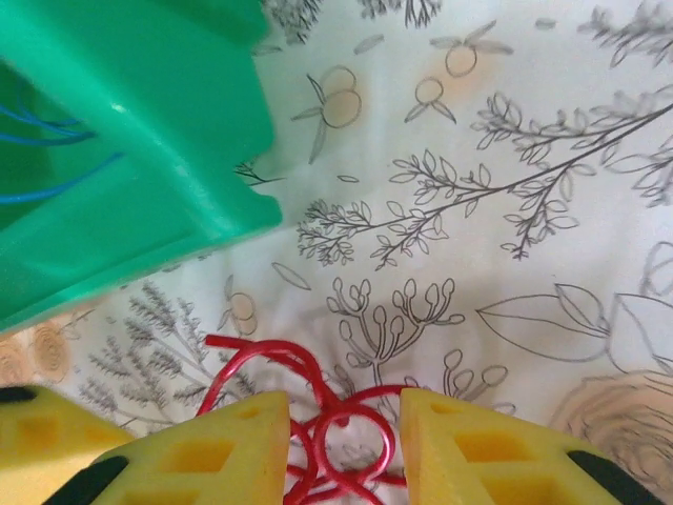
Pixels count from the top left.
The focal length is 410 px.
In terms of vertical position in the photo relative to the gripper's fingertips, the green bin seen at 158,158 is further up.
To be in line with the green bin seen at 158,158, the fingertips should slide 32mm to the left.
